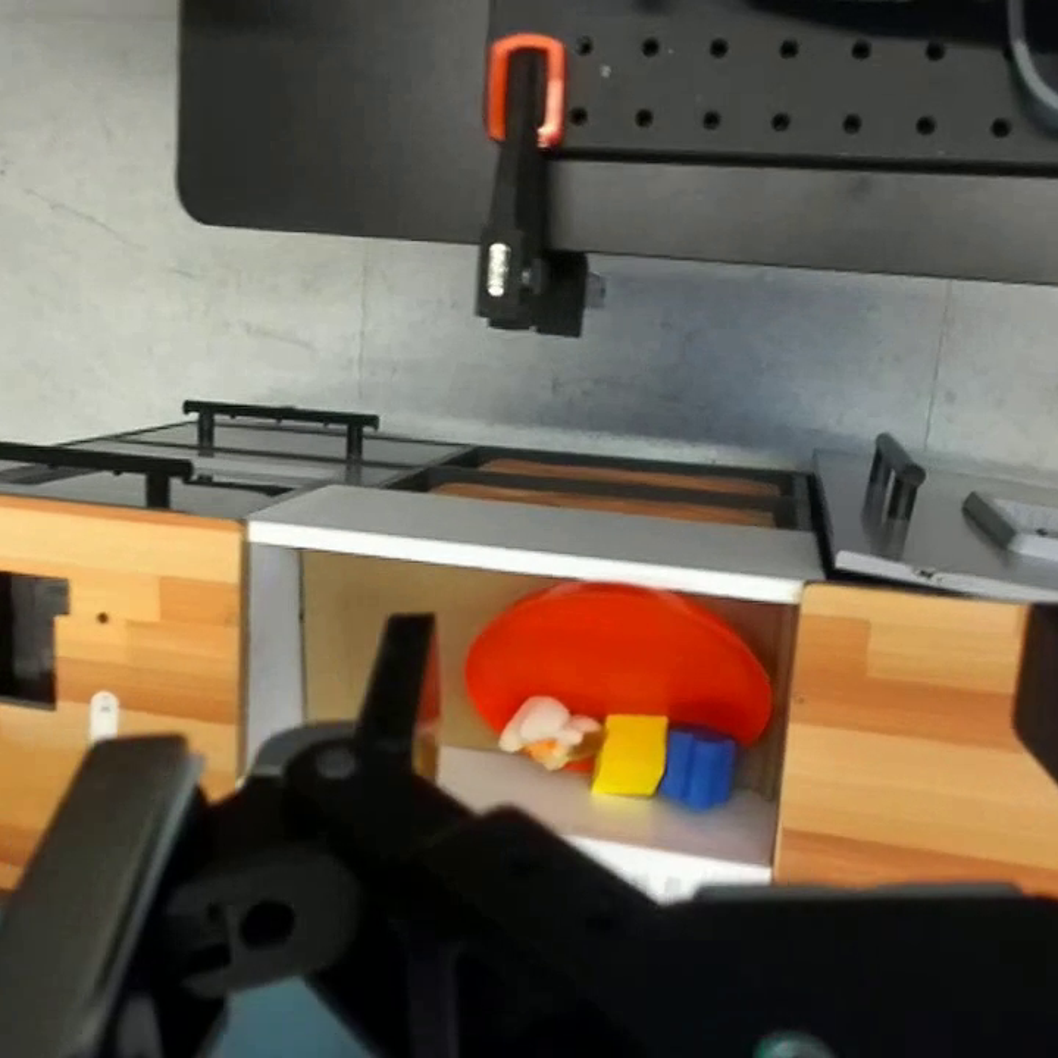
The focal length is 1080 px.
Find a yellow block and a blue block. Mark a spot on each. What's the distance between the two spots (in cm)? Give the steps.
Yellow block: at (628, 773), depth ≈ 67.8 cm
Blue block: at (700, 754), depth ≈ 65.8 cm
Gap across the image ≈ 4.5 cm
Depth gap = 67.8 − 65.8 = 2.0 cm
Distance = √(gap across the image² + depth gap²) = √(4.5² + 2.0²) = 4.9 cm
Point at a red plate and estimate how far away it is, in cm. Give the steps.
Location: (614, 648)
Opposite edges: (468, 654), (763, 668)
Apparent size = √((763 − 468)² + (668 − 654)²) = 295 px
Actual size ≈ 18.0 cm
Depth = focal length × actual size ÷ apparent size = 1080 × 18.0 ÷ 295 = 65.9 cm
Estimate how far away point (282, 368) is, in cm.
125.3
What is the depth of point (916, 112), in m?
0.409
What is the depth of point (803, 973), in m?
0.083
